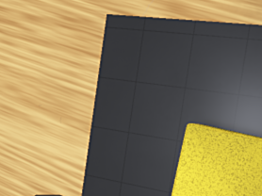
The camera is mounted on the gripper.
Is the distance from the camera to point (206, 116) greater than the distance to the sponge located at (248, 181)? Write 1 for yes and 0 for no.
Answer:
1
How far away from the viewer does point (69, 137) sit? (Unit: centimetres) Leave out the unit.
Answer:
39
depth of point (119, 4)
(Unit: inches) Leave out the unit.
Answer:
15
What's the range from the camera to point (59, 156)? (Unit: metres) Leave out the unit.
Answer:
0.40
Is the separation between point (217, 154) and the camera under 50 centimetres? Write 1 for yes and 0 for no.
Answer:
1
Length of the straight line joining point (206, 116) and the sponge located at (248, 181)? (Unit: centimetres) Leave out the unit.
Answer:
8
